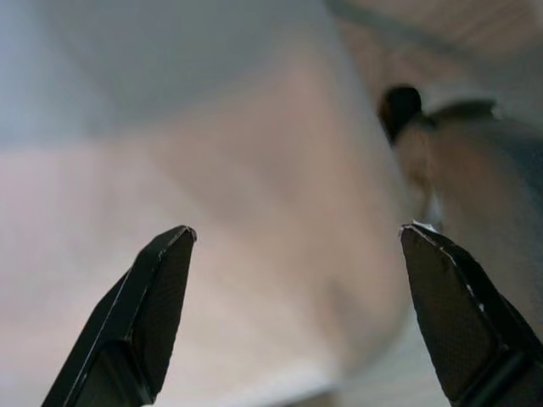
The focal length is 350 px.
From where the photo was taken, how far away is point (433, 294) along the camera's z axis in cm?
8.9

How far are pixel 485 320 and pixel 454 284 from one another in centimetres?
1.1

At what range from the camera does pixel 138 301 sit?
0.233 ft

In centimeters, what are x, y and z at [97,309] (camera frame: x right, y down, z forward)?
(-3.7, 2.2, 7.1)

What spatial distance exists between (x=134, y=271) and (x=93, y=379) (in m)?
0.023

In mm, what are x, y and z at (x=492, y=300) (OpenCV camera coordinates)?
(45, 20, 72)

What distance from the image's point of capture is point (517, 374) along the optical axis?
65 millimetres

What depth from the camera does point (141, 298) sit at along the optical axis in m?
0.071

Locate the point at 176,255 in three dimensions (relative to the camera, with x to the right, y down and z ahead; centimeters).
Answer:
(-2.6, 1.4, 9.3)

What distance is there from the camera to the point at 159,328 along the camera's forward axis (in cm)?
7.9

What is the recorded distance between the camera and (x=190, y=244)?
0.352ft

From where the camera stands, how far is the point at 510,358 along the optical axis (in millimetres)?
65

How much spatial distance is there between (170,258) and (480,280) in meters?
0.073

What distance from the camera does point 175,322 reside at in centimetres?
9.3

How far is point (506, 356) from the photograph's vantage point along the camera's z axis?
6.5cm

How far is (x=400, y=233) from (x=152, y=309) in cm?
8.5
